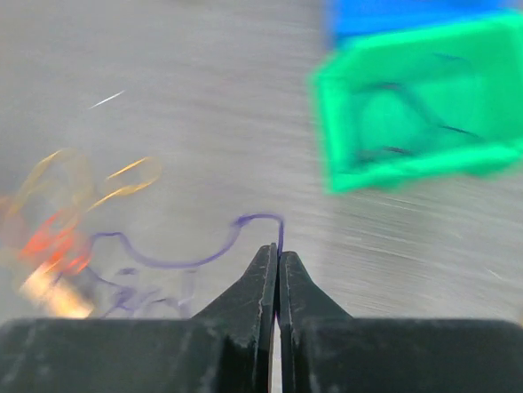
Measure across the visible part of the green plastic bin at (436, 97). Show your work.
Physical size: about 12.3 cm
Opposite edges: (426, 28), (451, 173)
Apparent size = sqrt((451 - 426)^2 + (173 - 28)^2) = 147 px
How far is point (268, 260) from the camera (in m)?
0.13
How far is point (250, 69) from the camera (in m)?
0.42
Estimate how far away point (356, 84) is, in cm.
37.2
